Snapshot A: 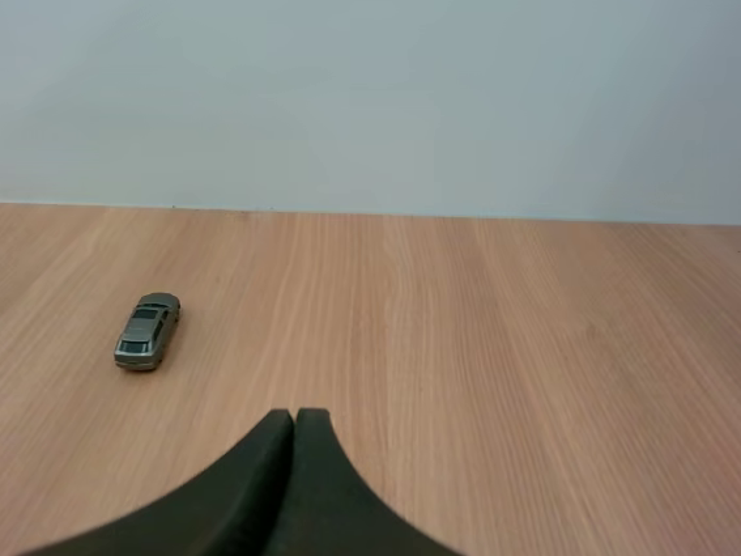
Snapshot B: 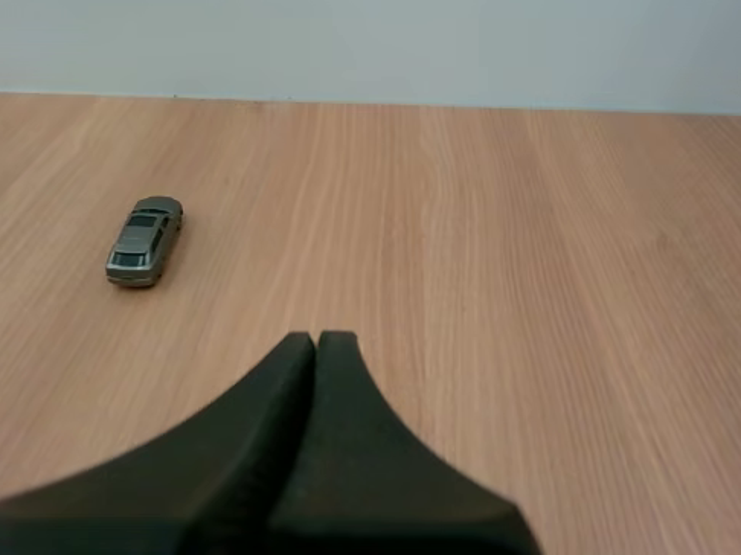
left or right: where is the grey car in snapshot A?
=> left
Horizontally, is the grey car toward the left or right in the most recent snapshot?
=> left
